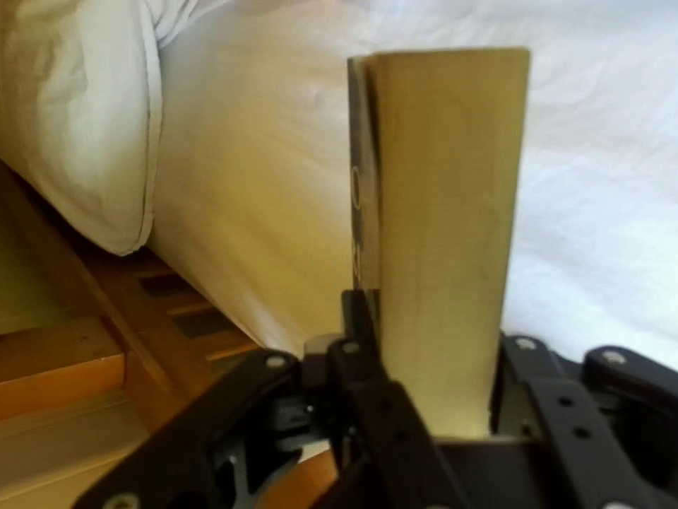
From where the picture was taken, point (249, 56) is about 48 cm away.
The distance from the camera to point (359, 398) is 10 cm.
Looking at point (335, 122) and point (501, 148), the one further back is point (335, 122).
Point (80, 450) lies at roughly 52 cm from the camera.
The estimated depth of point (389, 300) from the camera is 12 cm.
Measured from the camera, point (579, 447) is 9 cm away.
